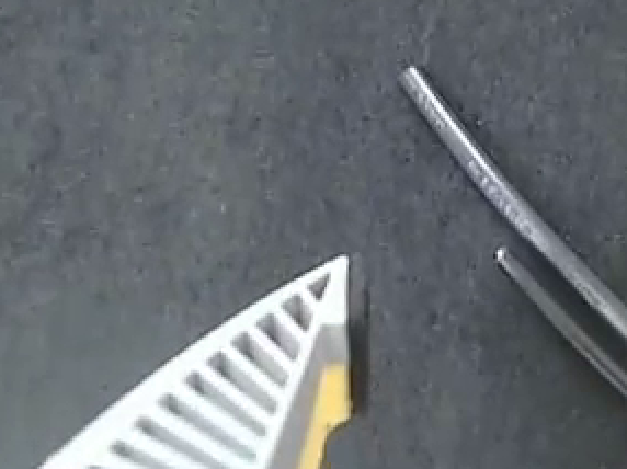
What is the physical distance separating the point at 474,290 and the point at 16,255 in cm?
8.2

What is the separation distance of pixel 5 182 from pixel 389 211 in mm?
71

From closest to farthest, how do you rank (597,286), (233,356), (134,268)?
(233,356), (597,286), (134,268)

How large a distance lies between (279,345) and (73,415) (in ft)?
0.25

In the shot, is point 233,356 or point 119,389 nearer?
point 233,356

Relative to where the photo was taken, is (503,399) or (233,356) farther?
(503,399)

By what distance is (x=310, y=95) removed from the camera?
0.588 feet

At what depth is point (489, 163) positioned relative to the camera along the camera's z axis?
16.6cm

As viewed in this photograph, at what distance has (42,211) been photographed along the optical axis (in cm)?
18.6

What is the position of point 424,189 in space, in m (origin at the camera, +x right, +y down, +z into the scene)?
(0.019, -0.008, 0.173)

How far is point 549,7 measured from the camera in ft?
0.57

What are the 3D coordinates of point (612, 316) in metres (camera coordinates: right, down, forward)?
(0.048, 0.013, 0.159)

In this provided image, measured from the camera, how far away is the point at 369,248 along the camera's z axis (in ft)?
0.57

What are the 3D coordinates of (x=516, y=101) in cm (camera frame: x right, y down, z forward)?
(3.6, -2.3, 17.2)

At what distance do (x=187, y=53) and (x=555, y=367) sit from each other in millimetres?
86

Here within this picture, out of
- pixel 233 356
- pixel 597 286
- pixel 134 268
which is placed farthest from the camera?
pixel 134 268

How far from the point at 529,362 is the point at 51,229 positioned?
88 millimetres

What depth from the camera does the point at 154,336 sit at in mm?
178

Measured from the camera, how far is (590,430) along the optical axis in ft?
0.53

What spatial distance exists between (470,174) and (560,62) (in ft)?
0.09

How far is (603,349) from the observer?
0.532ft

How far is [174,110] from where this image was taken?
0.18 m

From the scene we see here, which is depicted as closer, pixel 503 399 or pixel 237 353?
pixel 237 353
